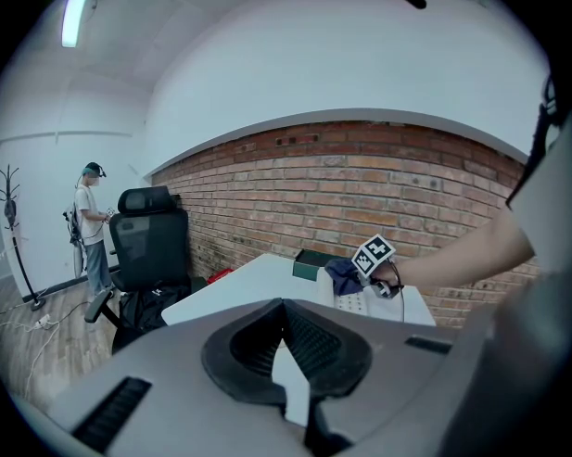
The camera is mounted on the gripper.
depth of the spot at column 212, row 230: 104.8cm
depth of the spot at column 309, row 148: 62.0cm
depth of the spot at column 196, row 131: 76.0cm
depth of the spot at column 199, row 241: 117.2cm
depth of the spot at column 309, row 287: 51.3cm
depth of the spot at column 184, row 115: 81.3cm
